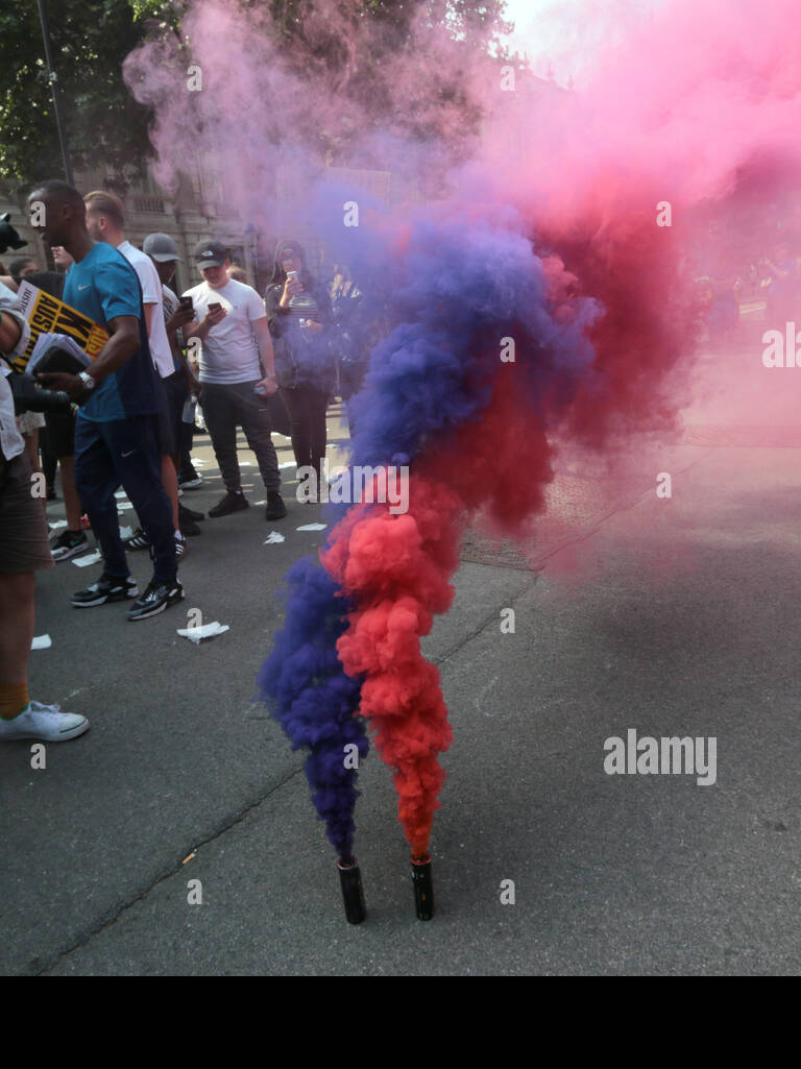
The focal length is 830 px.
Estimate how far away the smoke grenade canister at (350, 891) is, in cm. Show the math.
Edge pixels: (347, 860), (357, 925)
True size ≈ 16.9 cm
Size in the image = √((357 − 347)² + (925 − 860)²) = 66 px
Depth = focal length × true size ÷ size in the image = 830 × 16.9 ÷ 66 = 212.5 cm
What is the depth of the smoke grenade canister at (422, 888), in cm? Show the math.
Edge pixels: (420, 859), (425, 921)
True size ≈ 16.2 cm
Size in the image = √((425 − 420)² + (921 − 859)²) = 62 px
Depth = focal length × true size ÷ size in the image = 830 × 16.2 ÷ 62 = 216.9 cm
